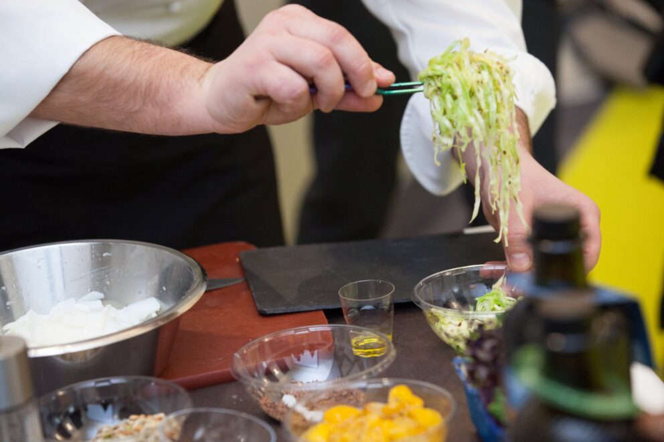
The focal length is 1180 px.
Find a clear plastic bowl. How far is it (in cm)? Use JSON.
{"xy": [308, 363], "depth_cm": 96.5}
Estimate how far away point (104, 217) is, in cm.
137.8
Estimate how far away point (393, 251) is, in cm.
124.3
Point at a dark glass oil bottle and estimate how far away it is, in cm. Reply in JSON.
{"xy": [547, 270], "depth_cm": 71.2}
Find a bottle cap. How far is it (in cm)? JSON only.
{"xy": [555, 223], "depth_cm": 70.2}
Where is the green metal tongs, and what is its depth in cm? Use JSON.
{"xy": [389, 88], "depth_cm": 104.3}
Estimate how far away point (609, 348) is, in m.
0.700
